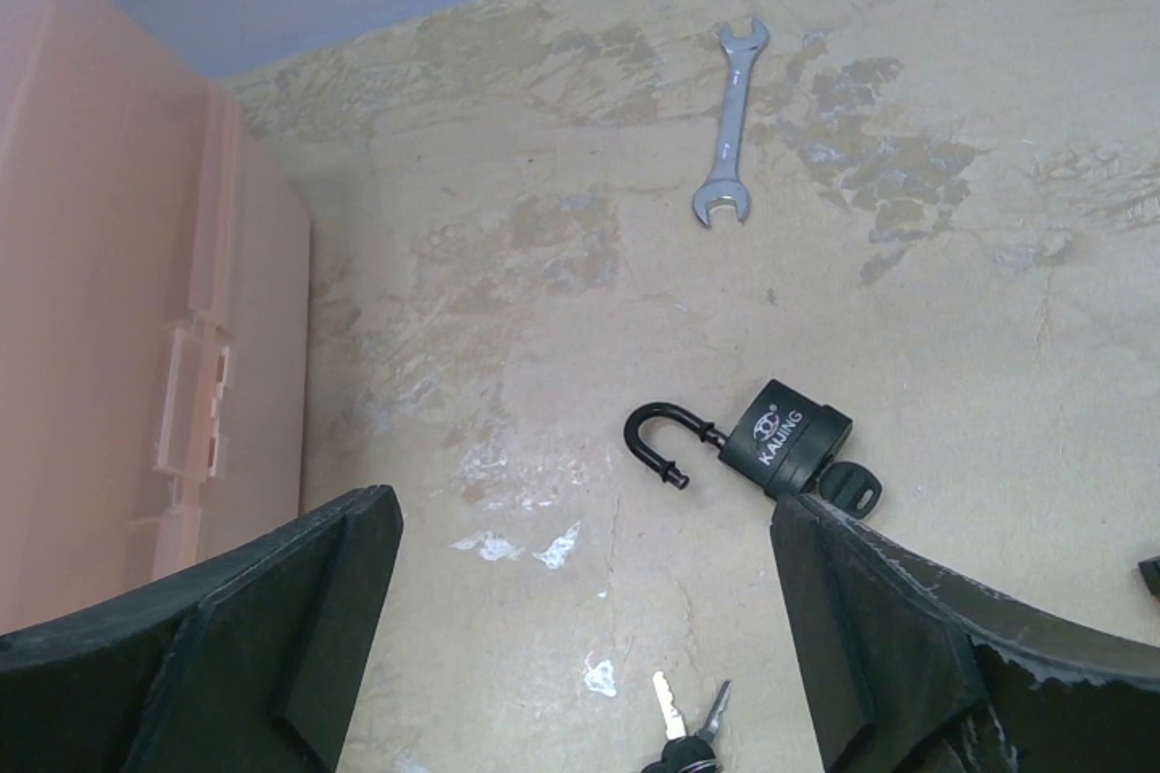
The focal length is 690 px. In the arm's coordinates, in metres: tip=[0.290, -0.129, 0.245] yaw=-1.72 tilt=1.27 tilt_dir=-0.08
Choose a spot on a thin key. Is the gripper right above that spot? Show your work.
Thin key: pixel (674, 720)
Going straight down, the gripper lands at: (694, 619)
Gap right in the picture ≈ -0.012 m
Gap up in the picture ≈ -0.047 m
Picture right, in the arm's axes = (cos(yaw), sin(yaw)) = (cos(-1.72), sin(-1.72)) = (-0.149, -0.989)
Picture up, in the arm's axes = (-sin(yaw), cos(yaw)) = (0.989, -0.149)
Move = gap right × picture right + gap up × picture up = -0.012 × (-0.149, -0.989) + (-0.047) × (0.989, -0.149) = (-0.045, 0.019) m
Target = tip + move = (0.290, -0.129) + (-0.045, 0.019) = (0.245, -0.110) m
Distance to move = √((-0.045)² + 0.019²) = 0.049 m
Lined up (within 0.02 m)? 0.049 ≥ 0.02, so no
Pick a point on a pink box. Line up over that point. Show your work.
Pink box: pixel (120, 226)
Going straight down, the gripper lands at: (694, 619)
Gap right in the picture ≈ -0.237 m
Gap up in the picture ≈ 0.156 m
Picture right, in the arm's axes = (cos(yaw), sin(yaw)) = (cos(-1.72), sin(-1.72)) = (-0.149, -0.989)
Picture up, in the arm's axes = (-sin(yaw), cos(yaw)) = (0.989, -0.149)
Move = gap right × picture right + gap up × picture up = -0.237 × (-0.149, -0.989) + 0.156 × (0.989, -0.149) = (0.190, 0.211) m
Target = tip + move = (0.290, -0.129) + (0.190, 0.211) = (0.480, 0.082) m
Distance to move = √(0.190² + 0.211²) = 0.284 m
Lined up before the move (within 0.02 m)? 0.284 ≥ 0.02, so no
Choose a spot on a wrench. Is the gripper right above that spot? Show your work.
Wrench: pixel (722, 192)
Going straight down, the gripper lands at: (694, 619)
Gap right in the picture ≈ 0.029 m
Gap up in the picture ≈ 0.257 m
Picture right, in the arm's axes = (cos(yaw), sin(yaw)) = (cos(-1.72), sin(-1.72)) = (-0.149, -0.989)
Picture up, in the arm's axes = (-sin(yaw), cos(yaw)) = (0.989, -0.149)
Move = gap right × picture right + gap up × picture up = 0.029 × (-0.149, -0.989) + 0.257 × (0.989, -0.149) = (0.250, -0.067) m
Target = tip + move = (0.290, -0.129) + (0.250, -0.067) = (0.540, -0.196) m
Distance to move = √(0.250² + (-0.067)²) = 0.259 m
Lined up (within 0.02 m)? 0.259 ≥ 0.02, so no
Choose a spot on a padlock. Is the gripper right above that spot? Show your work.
Padlock: pixel (788, 435)
Going straight down, the gripper lands at: (694, 619)
Gap right in the picture ≈ 0.054 m
Gap up in the picture ≈ 0.086 m
Picture right, in the arm's axes = (cos(yaw), sin(yaw)) = (cos(-1.72), sin(-1.72)) = (-0.149, -0.989)
Picture up, in the arm's axes = (-sin(yaw), cos(yaw)) = (0.989, -0.149)
Move = gap right × picture right + gap up × picture up = 0.054 × (-0.149, -0.989) + 0.086 × (0.989, -0.149) = (0.077, -0.066) m
Target = tip + move = (0.290, -0.129) + (0.077, -0.066) = (0.367, -0.195) m
Distance to move = √(0.077² + (-0.066)²) = 0.101 m
Lined up (within 0.02 m)? 0.101 ≥ 0.02, so no
